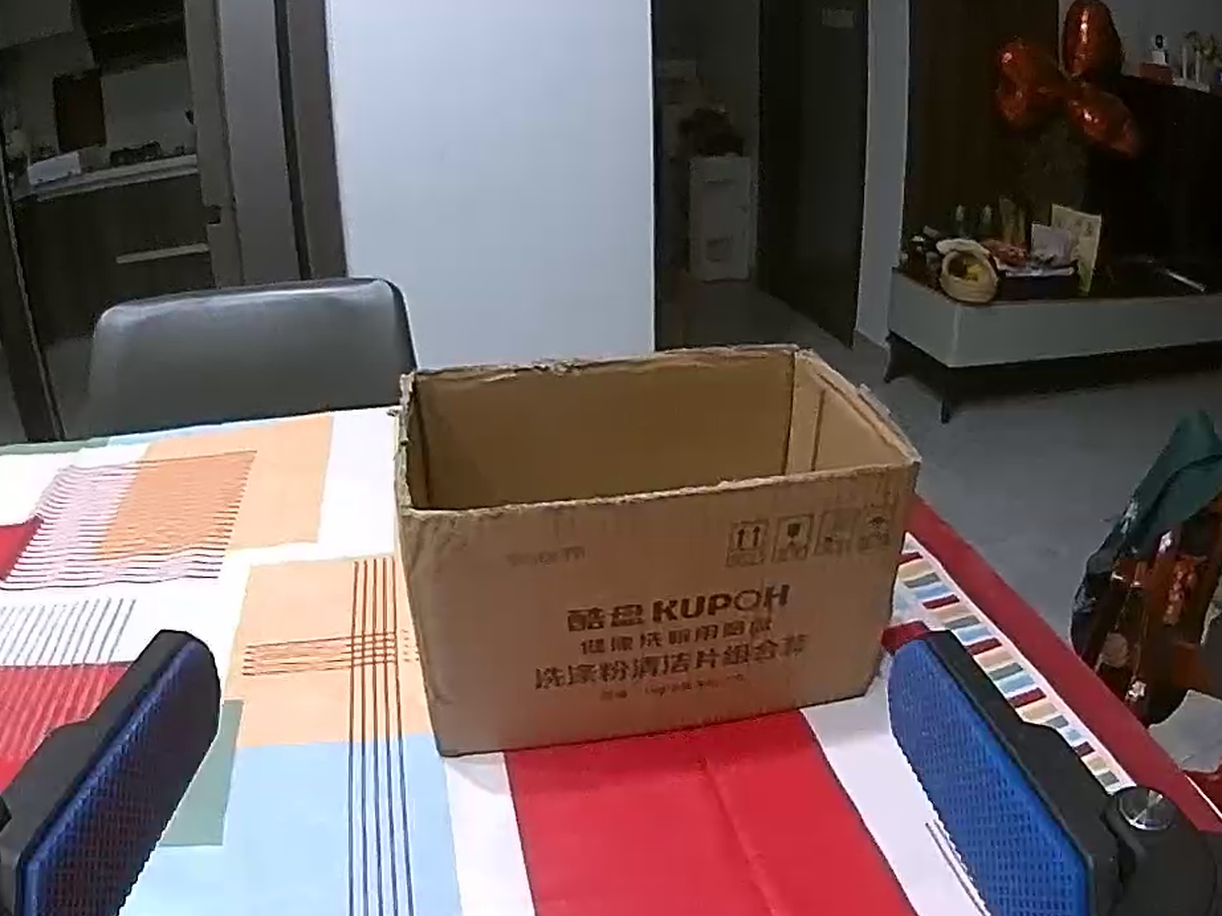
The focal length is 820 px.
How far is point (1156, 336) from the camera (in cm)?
236.5
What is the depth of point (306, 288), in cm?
84.9
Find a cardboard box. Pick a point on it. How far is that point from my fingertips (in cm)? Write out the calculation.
Where the fingertips would meet: pixel (551, 618), depth ≈ 13.1 cm
Cardboard box: pixel (663, 542), depth ≈ 33.7 cm
Forward = object depth − fingertip depth = 33.7 − 13.1 = 20.6 cm
Right of the fingertips ≈ 4.6 cm
Down from the fingertips ≈ 2.3 cm
Straight-line distance = √(forward² + right² + down²) = √(20.6² + 4.6² + 2.3²) = 21.2 cm
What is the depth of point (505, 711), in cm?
37.2
